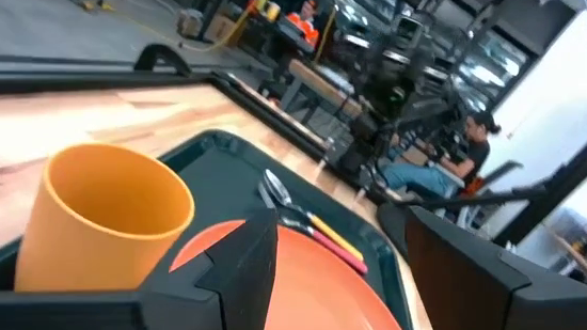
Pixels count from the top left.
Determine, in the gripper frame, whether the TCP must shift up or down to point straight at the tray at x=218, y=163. down
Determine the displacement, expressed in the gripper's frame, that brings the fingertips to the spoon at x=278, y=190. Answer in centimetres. 5.8 to the left, then 16.3 down, then 38.5 forward
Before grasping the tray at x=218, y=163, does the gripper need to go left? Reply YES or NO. YES
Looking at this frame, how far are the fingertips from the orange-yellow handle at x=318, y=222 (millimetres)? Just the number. 421
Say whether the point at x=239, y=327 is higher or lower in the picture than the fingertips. lower
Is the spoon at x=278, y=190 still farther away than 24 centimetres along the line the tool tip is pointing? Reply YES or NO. YES
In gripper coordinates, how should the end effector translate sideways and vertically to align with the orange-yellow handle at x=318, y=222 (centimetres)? 0.4 to the right, then 20.8 down
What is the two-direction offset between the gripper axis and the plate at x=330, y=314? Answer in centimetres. 1.2 to the right, then 21.7 down
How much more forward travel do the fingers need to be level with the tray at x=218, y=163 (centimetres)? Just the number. 38.5
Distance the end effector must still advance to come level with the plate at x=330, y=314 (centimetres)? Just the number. 18.9
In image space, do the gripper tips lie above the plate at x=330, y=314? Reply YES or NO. YES
